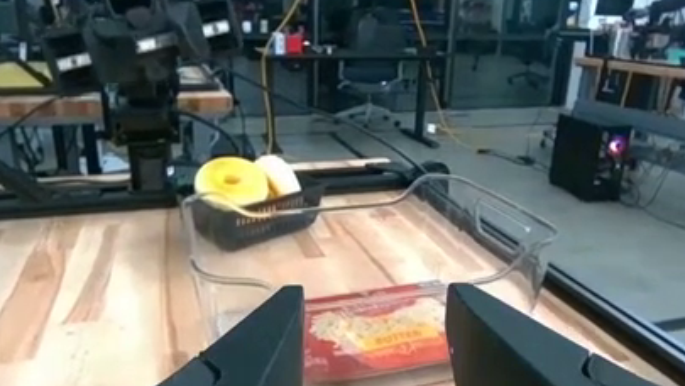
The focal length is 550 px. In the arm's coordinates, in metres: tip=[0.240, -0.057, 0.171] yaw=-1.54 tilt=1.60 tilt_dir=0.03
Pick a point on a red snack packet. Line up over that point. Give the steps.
Red snack packet: at (374, 329)
Going straight down, the gripper lands: below the image
Offset right in the image ≈ 0.015 m
Offset up in the image ≈ 0.268 m
Image right, in the arm's axes = (cos(yaw), sin(yaw)) = (cos(-1.54), sin(-1.54)) = (0.031, -1.000)
Image up, in the arm's axes = (-sin(yaw), cos(yaw)) = (1.000, 0.031)
Move = offset right × image right + offset up × image up = 0.015 × (0.031, -1.000) + 0.268 × (1.000, 0.031) = (0.268, -0.007) m
New position = tip + move = (0.240, -0.057) + (0.268, -0.007) = (0.508, -0.064) m
Length of the move = √(0.268² + (-0.007)²) = 0.268 m
Lined up to begin with (within 0.02 m)? 0.268 ≥ 0.02, so no
